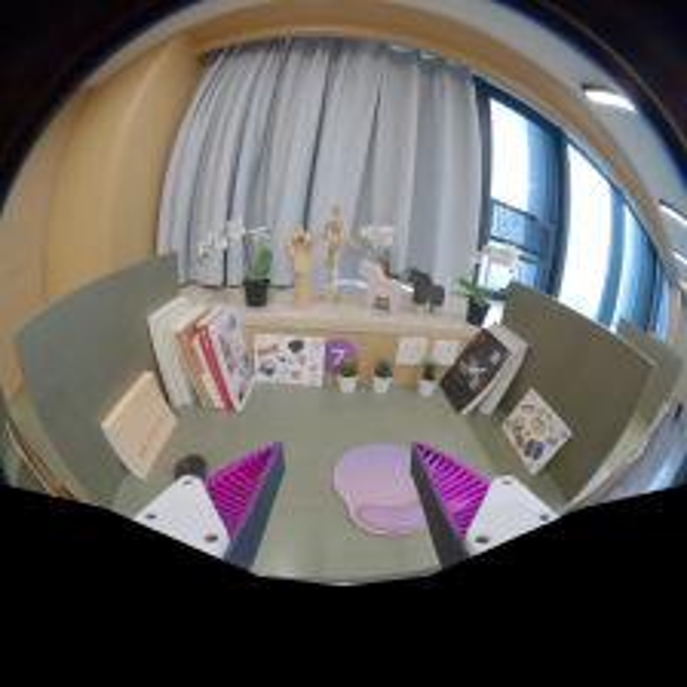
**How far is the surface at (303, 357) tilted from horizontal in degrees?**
79 degrees

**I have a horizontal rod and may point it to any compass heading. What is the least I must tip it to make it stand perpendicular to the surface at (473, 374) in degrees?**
26 degrees

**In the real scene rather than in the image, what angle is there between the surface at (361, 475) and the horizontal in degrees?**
1 degree

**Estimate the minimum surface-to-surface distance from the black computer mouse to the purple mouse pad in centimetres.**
27 centimetres

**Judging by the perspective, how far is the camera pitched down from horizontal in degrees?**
25 degrees

